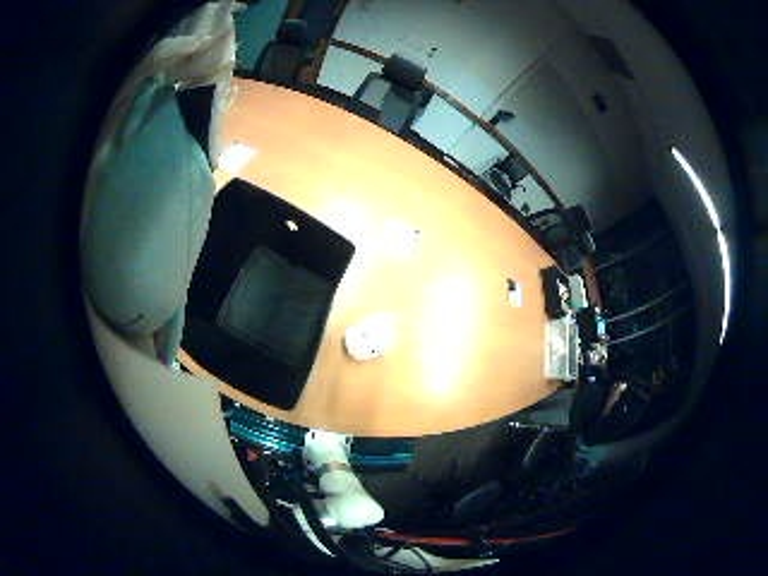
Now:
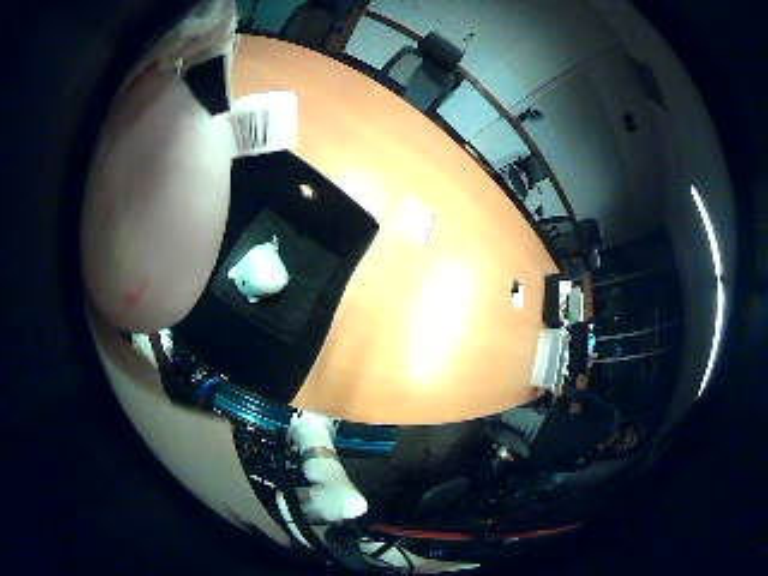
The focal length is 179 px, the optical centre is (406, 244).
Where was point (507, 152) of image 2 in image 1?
[486, 157]
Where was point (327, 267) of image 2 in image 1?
[320, 292]
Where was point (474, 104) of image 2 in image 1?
[446, 116]
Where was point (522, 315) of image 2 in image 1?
[523, 311]
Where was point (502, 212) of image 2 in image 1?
[486, 215]
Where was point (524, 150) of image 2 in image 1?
[501, 151]
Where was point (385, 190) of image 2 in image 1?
[367, 214]
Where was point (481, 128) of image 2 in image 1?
[456, 138]
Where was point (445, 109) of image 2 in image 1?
[419, 125]
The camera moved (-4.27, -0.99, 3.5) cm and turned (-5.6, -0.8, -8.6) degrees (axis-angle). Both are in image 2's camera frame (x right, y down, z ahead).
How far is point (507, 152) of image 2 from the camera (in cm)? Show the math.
In image 1: (486, 157)
Lens distortion: too large to triangulate
Estimated depth: about 235.6 cm
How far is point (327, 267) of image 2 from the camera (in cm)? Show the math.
In image 1: (320, 292)
Lens distortion: small
With the camera's turn undone = (320, 292) rotated by (5.6, 0.8, 8.6) degrees = (320, 261)
Shift in x = 320 - 327 = -7 px, too small to triangulate
Estimated depth: about 47.2 cm
